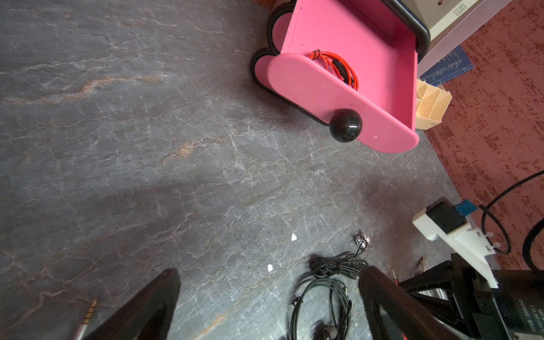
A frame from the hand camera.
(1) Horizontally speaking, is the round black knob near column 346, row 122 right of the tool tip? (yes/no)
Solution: Yes.
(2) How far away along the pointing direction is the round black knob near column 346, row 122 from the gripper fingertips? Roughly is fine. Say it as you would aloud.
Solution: One hundred fourteen millimetres.
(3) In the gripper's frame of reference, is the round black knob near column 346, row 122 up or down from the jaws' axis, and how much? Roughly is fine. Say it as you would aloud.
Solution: Forty-four millimetres up.
